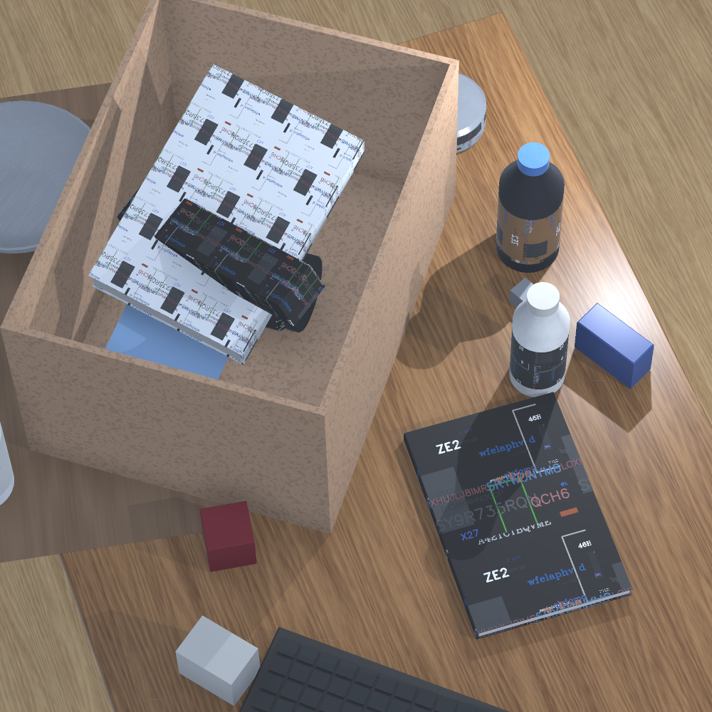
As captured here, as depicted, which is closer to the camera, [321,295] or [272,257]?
[272,257]

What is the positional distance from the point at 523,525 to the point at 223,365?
0.31 metres

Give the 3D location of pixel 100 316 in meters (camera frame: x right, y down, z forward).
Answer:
(-0.248, -0.038, 2.667)

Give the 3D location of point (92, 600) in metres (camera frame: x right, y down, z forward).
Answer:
(-0.242, 0.224, 2.511)

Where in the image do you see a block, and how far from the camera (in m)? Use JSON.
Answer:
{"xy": [218, 660], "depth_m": 2.428}

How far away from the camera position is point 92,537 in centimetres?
254.5

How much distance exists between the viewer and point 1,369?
8.664 feet

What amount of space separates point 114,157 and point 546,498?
0.52 meters

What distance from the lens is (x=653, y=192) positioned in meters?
3.46

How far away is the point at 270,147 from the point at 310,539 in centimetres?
36.4

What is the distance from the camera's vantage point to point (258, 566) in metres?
2.53

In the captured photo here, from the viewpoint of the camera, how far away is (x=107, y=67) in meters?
3.58

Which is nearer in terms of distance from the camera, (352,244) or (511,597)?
(511,597)

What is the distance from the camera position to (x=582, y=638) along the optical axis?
2.48m

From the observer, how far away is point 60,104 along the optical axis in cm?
280.4

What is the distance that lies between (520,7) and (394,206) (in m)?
0.96

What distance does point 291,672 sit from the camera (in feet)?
8.04

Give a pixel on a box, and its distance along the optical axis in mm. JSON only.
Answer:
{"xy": [241, 261], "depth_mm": 2434}
